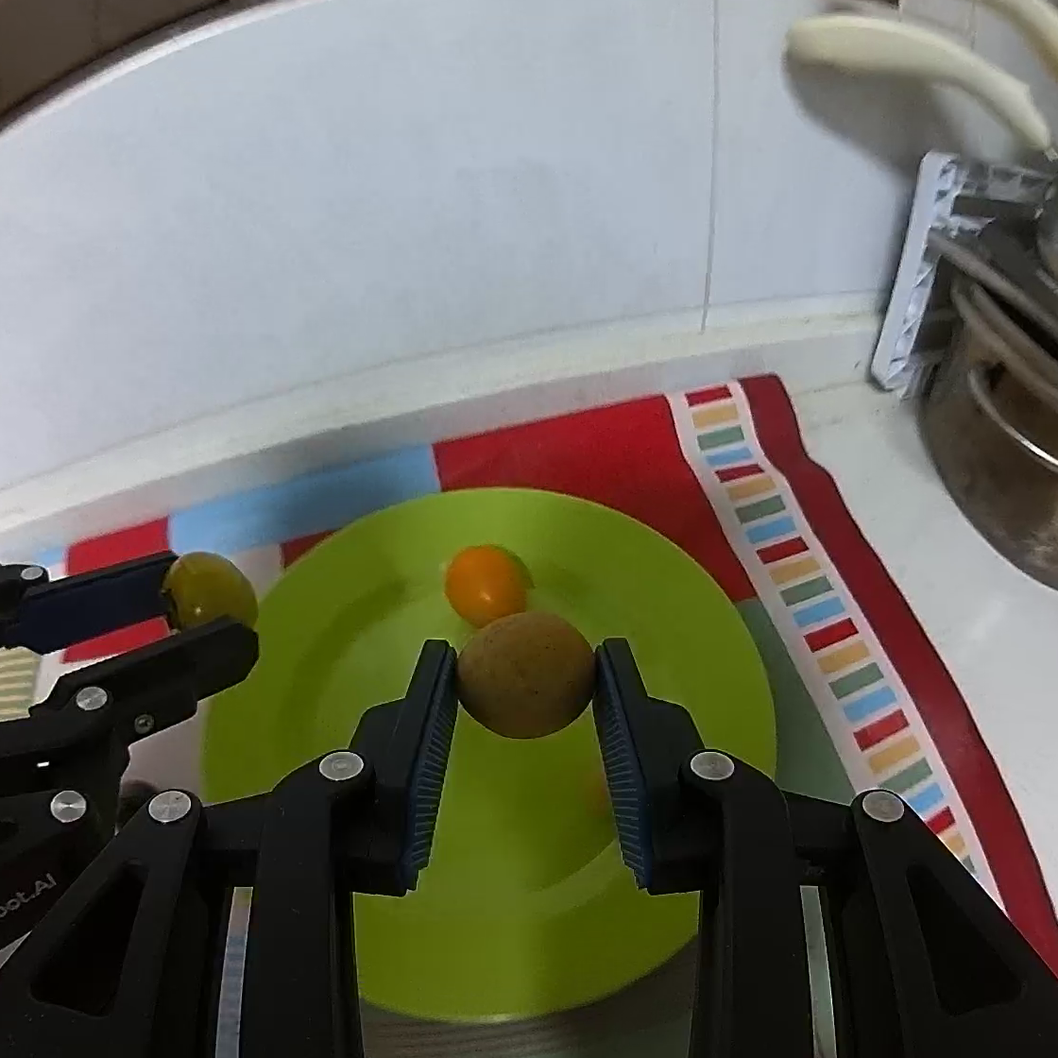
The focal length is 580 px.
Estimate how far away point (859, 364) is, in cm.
32.5
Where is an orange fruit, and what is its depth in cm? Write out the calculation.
Position in the image: (481, 585)
Opposite edges: (447, 597), (523, 568)
Apparent size = sqrt((523 - 447)**2 + (597 - 568)**2) = 81 px
True size ~ 3.3 cm
Distance = focal length * true size / apparent size = 580 * 3.3 / 81 = 23.6 cm
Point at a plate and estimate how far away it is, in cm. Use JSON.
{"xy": [523, 917], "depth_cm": 15.6}
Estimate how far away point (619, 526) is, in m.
0.252
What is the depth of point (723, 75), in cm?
20.2
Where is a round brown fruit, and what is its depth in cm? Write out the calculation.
Position in the image: (528, 670)
Opposite edges: (457, 674), (594, 674)
Apparent size = 594 - 457 = 137 px
True size ~ 2.7 cm
Distance = focal length * true size / apparent size = 580 * 2.7 / 137 = 11.4 cm
